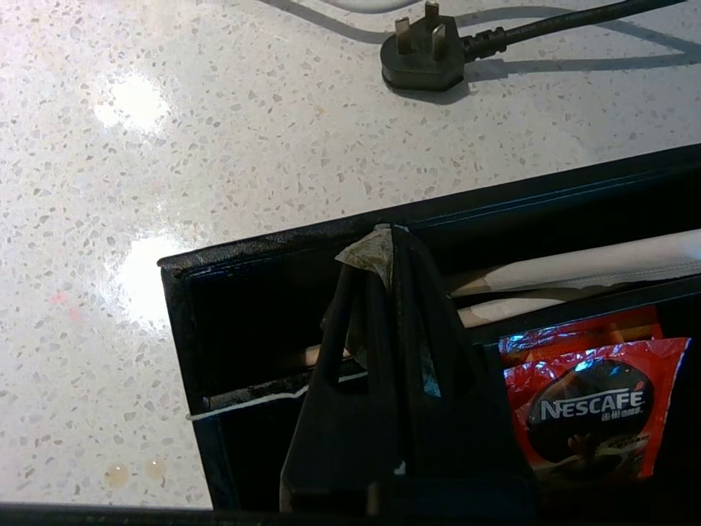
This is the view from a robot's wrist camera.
Q1. How far does the point at (430, 173) sit from the point at (126, 124) in cm?
A1. ~14.9 cm

Q2. Estimate depth: the point at (610, 80). Use cm.
A2. ~24.9 cm

Q3. Looking at this photo, is the point at (38, 453) or the point at (593, 375) farther from where the picture was taken?
A3. The point at (38, 453)

Q4. What is the depth value of the point at (686, 287) in cm?
A4. ~13.9 cm

Q5. How far away from the viewer does the point at (126, 124) sit in cm?
A5. ~22.5 cm

